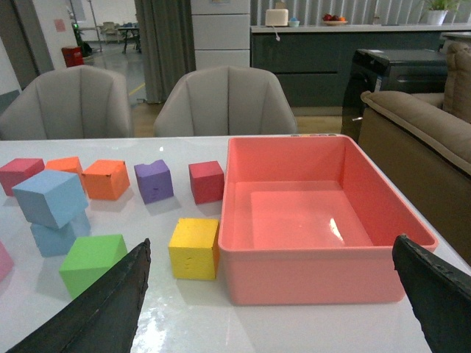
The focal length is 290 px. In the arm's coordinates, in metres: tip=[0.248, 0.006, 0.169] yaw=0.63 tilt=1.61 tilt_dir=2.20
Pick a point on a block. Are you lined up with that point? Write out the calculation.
Block: pixel (193, 249)
Going straight down, the gripper lands: below the image
Offset right in the image ~ -0.068 m
Offset up in the image ~ 0.217 m
Image right, in the arm's axes = (cos(yaw), sin(yaw)) = (cos(0.63), sin(0.63)) = (0.808, 0.589)
Image up, in the arm's axes = (-sin(yaw), cos(yaw)) = (-0.589, 0.808)
Move = offset right * image right + offset up * image up = -0.068 * (0.808, 0.589) + 0.217 * (-0.589, 0.808) = (-0.183, 0.135) m
Target = tip + move = (0.248, 0.006) + (-0.183, 0.135) = (0.065, 0.141) m
Length of the move = sqrt((-0.183)**2 + 0.135**2) = 0.227 m
Lined up (within 0.02 m)? 0.227 >= 0.02, so no
